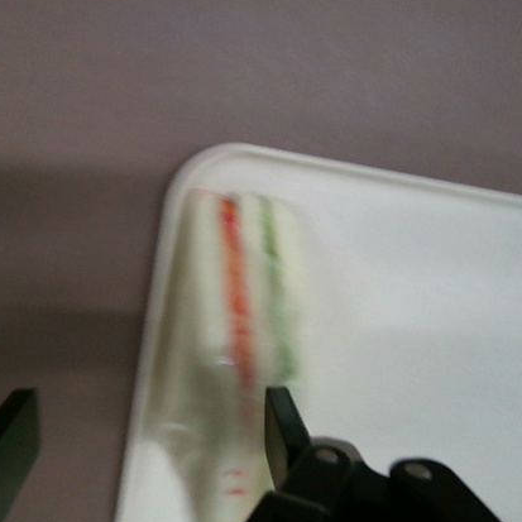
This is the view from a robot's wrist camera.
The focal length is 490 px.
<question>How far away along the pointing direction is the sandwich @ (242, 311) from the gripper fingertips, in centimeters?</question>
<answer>5.9</answer>
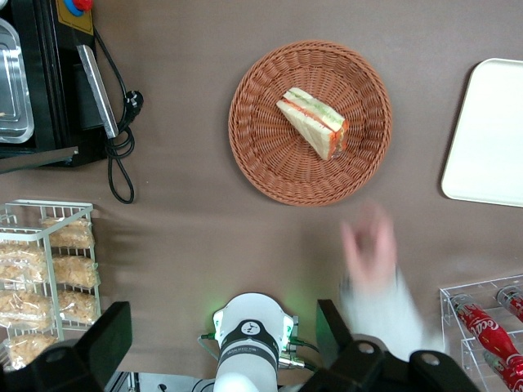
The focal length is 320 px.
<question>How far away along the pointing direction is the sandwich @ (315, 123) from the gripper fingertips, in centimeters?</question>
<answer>38.3</answer>
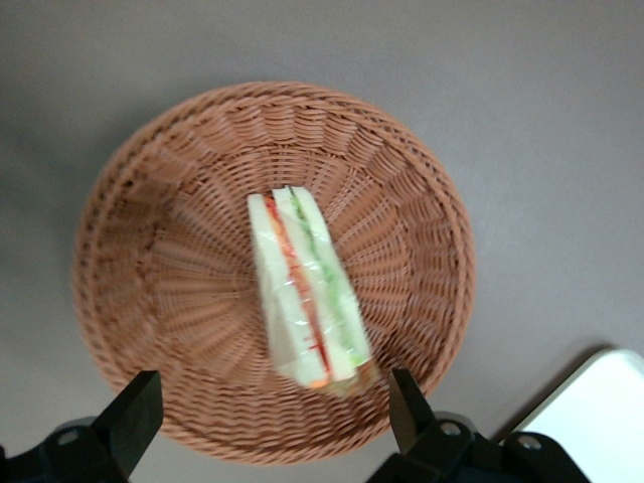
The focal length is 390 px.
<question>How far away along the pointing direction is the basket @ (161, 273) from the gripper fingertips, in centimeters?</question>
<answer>15.3</answer>
